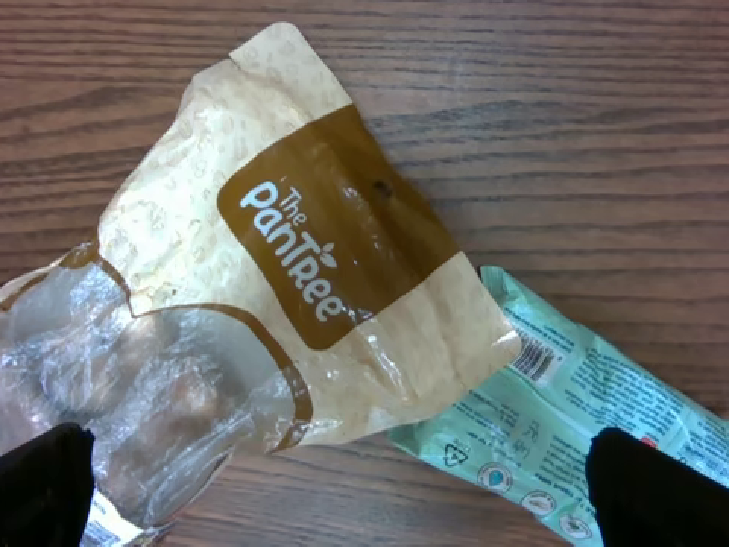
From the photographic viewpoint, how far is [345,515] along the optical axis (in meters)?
0.222

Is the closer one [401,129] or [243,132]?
[243,132]

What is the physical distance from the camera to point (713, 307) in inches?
7.69

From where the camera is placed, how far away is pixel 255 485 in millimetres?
223

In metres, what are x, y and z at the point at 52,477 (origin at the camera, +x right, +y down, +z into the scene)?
(-0.053, 0.034, 0.081)

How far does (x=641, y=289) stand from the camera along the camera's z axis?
0.196 metres

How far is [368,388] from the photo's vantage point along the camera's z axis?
0.568ft

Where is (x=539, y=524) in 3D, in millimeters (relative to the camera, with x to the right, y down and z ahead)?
(76, 110, 216)

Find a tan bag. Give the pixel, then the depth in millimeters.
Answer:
[312, 259], 167 millimeters

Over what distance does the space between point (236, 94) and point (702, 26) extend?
6.70 inches

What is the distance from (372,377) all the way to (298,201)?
2.60 inches

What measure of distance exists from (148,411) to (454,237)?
0.134 m

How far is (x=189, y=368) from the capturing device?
174mm

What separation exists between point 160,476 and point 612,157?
21.1cm

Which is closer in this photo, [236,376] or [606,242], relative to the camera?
[236,376]

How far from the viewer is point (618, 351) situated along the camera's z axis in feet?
0.608

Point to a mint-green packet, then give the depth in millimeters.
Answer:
[600, 411], 182 millimeters

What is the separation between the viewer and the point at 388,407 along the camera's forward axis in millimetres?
176

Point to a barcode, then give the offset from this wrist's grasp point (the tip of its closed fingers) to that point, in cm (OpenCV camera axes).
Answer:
(529, 357), offset (6.3, -0.3, 8.8)
